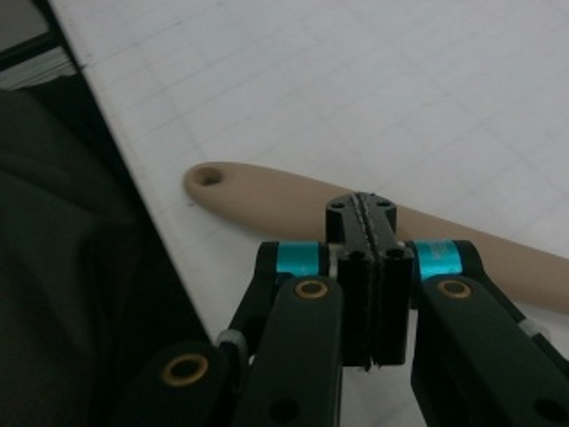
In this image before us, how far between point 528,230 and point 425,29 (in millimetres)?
103

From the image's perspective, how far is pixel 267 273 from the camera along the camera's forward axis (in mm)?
82

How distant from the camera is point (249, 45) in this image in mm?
184

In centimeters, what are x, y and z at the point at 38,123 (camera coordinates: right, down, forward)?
(-15.5, -5.7, 25.7)

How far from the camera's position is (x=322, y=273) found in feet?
0.264

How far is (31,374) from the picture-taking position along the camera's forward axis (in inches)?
6.30

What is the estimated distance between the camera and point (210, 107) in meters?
0.170

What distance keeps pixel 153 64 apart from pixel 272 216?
114mm

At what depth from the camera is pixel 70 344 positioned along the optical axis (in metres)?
0.178

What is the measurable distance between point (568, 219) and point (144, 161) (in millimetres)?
158

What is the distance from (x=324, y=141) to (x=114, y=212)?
0.439 ft

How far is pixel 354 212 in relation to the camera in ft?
0.303

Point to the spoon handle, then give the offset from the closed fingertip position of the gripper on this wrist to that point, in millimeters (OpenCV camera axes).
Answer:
(512,267), offset (39, 7, -18)

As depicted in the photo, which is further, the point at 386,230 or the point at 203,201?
the point at 203,201

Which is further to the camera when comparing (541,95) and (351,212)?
(541,95)

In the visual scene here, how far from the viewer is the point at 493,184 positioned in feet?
0.426

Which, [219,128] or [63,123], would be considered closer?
[219,128]

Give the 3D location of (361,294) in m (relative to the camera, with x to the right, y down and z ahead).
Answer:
(0.015, 0.016, 0.074)
